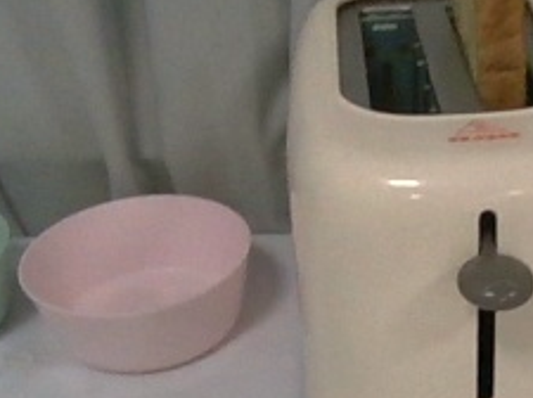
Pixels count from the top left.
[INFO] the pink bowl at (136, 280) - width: 4.4in.
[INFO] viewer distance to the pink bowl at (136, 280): 21.0in.
